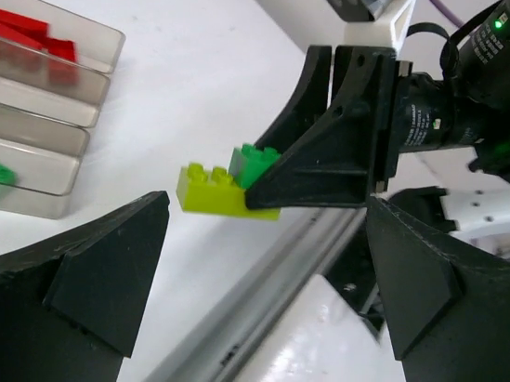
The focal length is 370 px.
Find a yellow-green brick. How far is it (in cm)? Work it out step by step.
Position in the image: (212, 191)
Edges: (226, 215), (231, 175)
Size in pixels = sqrt((231 - 226)^2 + (215 - 175)^2) = 40 px
Real size: about 2.4 cm
Distance = focal length * real size / size in pixels = 370 * 2.4 / 40 = 22.2 cm
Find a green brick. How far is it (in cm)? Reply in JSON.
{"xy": [249, 163], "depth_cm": 22.5}
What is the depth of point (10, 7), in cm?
42.1
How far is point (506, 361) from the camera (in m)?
0.061
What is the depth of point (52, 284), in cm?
7.5
